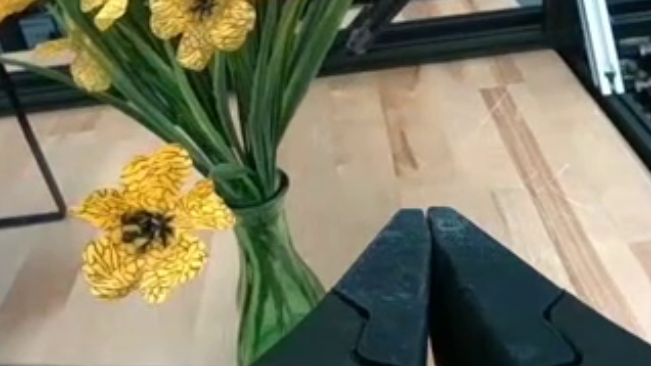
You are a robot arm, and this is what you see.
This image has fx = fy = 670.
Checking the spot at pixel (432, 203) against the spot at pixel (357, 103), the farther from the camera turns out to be the spot at pixel (357, 103).
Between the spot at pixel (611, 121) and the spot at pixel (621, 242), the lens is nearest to the spot at pixel (621, 242).
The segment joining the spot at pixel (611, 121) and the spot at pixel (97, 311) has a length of 0.446m.
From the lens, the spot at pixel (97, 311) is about 0.456m away.
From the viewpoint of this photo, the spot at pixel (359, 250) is 0.475m away.
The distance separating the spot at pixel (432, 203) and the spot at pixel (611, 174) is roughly 0.142m.
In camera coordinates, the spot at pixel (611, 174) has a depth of 0.509m.
